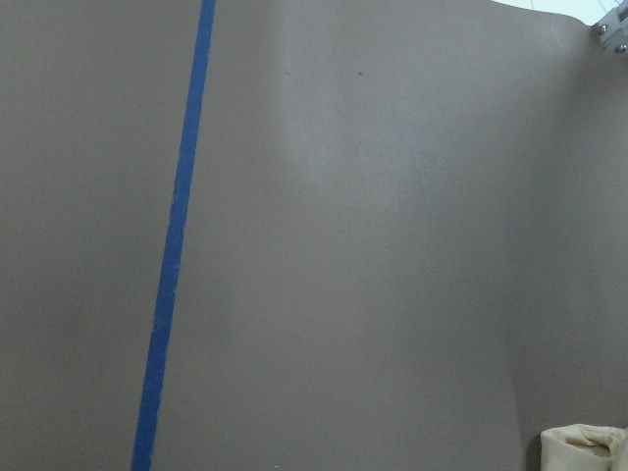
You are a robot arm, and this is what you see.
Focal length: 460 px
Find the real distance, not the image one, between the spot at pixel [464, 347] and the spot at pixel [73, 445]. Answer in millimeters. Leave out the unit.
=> 233
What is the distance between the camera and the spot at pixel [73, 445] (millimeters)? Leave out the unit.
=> 227
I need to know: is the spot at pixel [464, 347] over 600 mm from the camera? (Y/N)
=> N
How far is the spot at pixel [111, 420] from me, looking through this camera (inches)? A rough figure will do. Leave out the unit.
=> 9
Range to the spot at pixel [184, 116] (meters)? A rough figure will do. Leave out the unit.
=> 0.30
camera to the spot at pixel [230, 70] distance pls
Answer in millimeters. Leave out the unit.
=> 324
